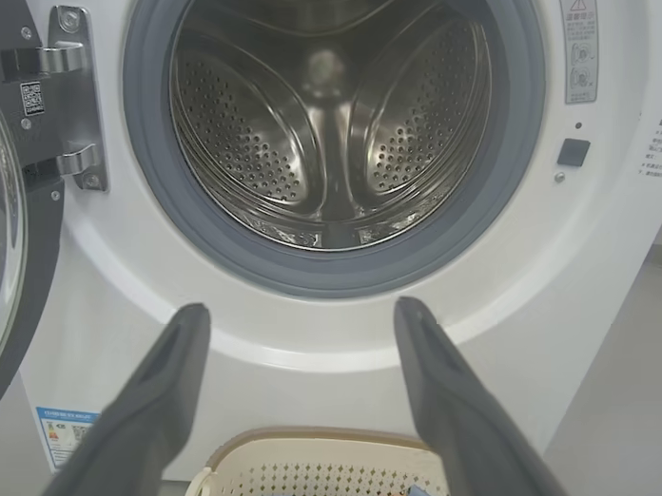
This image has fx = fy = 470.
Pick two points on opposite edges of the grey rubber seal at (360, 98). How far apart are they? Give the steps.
True size ≈ 33.2 cm
Edge pixels: (124, 98), (544, 98)
Apparent size = 544 − 124 = 420 px
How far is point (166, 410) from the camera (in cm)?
8.1
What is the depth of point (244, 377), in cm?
47.9
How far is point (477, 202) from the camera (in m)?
0.408
